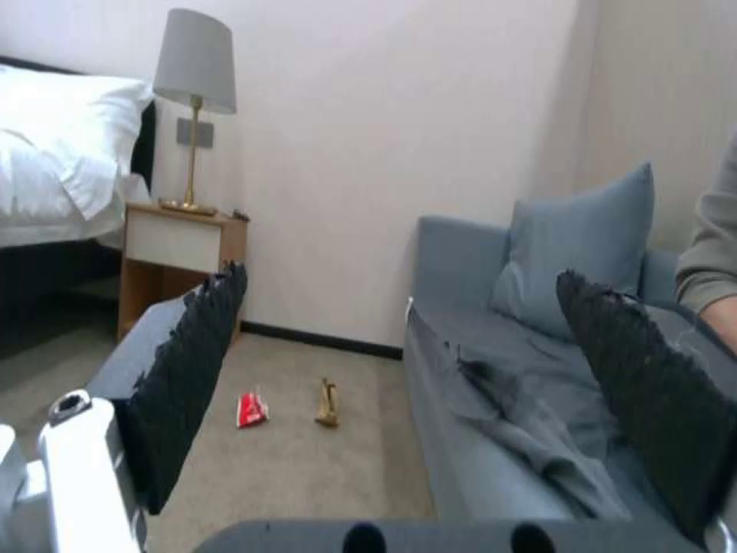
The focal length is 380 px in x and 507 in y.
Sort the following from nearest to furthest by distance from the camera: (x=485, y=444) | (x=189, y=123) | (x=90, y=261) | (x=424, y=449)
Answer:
1. (x=485, y=444)
2. (x=424, y=449)
3. (x=90, y=261)
4. (x=189, y=123)

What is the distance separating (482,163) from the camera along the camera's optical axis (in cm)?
189.4

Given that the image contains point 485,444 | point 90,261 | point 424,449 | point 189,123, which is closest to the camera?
point 485,444

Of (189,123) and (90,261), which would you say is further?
(189,123)

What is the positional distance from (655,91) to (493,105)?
67.1cm

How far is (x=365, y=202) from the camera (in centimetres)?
190.9

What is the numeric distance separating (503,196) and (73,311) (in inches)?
83.26

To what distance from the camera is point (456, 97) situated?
1.86m

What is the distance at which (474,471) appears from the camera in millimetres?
598

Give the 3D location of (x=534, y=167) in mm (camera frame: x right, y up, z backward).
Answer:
(835, 418, -1898)

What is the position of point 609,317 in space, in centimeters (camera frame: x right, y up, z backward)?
(6.3, -0.8, -9.8)

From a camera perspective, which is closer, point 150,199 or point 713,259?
point 713,259

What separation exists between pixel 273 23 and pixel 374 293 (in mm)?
1109

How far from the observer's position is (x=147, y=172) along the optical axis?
1.83m

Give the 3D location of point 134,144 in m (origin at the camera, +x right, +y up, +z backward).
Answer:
(-1.102, 0.463, -1.741)

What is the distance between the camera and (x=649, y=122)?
1.39 meters

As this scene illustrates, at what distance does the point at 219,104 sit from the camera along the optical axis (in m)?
1.54

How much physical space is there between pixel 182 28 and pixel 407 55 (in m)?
1.00

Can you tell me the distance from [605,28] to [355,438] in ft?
5.88

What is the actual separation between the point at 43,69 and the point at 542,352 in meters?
2.35

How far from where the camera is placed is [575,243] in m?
1.35

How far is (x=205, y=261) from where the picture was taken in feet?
4.91
